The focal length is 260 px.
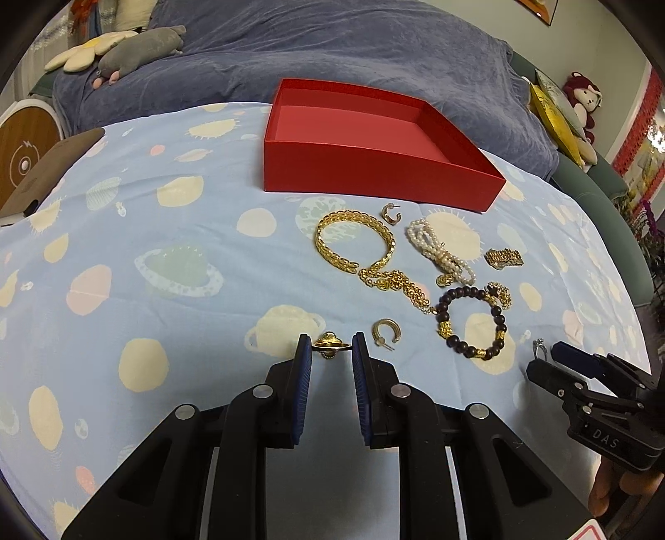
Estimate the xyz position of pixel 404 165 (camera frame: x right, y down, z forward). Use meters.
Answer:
(0.059, -0.095, 0.196)

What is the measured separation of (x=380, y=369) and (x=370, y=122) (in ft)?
1.206

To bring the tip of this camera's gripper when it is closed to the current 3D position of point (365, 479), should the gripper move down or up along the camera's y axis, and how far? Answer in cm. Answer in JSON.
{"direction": "down", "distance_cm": 6.7}

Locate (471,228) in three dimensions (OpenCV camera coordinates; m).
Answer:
(0.139, -0.051, 0.231)

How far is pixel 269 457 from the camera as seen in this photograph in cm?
10.0

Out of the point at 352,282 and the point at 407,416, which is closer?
the point at 407,416

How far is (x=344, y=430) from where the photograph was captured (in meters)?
0.115

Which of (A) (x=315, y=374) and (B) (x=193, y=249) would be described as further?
(B) (x=193, y=249)

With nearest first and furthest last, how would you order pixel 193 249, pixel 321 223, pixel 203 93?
1. pixel 193 249
2. pixel 321 223
3. pixel 203 93

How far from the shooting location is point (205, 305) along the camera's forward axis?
14.0 cm

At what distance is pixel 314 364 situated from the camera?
133mm

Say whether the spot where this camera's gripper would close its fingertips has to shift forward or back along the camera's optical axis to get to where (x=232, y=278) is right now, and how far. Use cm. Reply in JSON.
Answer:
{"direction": "forward", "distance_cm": 2.3}

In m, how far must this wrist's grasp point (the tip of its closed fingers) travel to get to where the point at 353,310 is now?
0.033

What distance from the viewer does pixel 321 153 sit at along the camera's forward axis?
7.08 inches

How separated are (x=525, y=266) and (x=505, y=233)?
0.047m

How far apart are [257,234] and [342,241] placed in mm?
62

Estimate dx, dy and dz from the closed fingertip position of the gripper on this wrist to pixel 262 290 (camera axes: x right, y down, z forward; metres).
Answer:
(-0.043, -0.028, 0.022)

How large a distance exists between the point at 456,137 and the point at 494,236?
0.153m

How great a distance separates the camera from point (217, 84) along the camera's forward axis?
0.560 m

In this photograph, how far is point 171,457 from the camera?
0.142 ft

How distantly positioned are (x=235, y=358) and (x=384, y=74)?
912mm

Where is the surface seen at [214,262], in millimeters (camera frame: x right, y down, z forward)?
(-79, -11, 157)

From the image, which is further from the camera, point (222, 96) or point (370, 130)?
point (222, 96)

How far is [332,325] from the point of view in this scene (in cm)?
14.8

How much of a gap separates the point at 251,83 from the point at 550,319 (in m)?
0.873

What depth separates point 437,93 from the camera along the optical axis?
686 millimetres

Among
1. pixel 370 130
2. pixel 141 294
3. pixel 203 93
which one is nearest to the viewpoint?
pixel 141 294
